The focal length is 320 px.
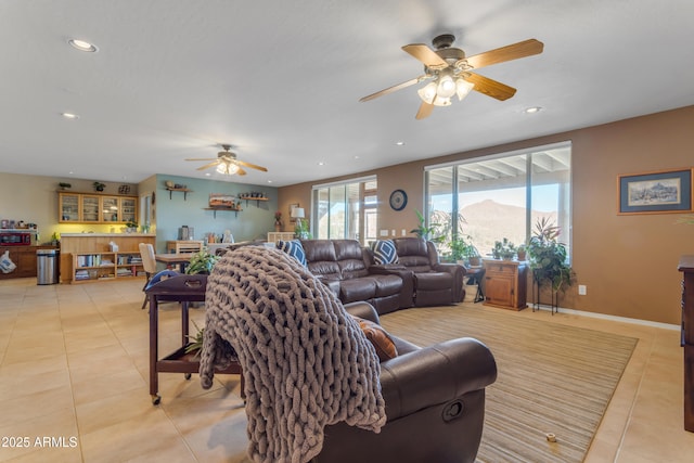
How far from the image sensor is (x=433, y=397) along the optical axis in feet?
3.73

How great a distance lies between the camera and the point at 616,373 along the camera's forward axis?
7.99 feet

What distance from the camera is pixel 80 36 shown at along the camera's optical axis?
90.4 inches

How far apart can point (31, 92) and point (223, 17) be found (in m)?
2.60

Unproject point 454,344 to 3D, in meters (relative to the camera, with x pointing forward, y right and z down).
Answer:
(1.31, 0.45, 0.47)

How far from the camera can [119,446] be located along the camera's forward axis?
1601 mm

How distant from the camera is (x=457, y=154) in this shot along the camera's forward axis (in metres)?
5.62

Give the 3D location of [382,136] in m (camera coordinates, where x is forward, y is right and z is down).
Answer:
(4.69, 0.52, -1.42)

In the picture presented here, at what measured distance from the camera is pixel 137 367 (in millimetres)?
2510

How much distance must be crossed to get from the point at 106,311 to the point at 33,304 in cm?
147

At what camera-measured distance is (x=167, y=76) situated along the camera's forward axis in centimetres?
288

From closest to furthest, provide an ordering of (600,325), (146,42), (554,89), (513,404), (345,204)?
(513,404), (146,42), (554,89), (600,325), (345,204)

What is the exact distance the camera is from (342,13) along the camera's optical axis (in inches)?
80.8

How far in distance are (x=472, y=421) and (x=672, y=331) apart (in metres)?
3.82

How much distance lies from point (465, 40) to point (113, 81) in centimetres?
315

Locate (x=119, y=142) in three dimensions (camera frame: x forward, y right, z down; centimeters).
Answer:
(504, -362, -142)

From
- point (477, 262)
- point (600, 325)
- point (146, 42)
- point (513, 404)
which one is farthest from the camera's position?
point (477, 262)

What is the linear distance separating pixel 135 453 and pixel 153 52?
274 cm

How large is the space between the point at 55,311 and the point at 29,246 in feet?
16.7

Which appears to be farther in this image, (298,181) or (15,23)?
(298,181)

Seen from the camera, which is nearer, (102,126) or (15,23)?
(15,23)

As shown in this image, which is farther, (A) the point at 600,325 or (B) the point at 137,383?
(A) the point at 600,325

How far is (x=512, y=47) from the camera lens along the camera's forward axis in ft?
6.33
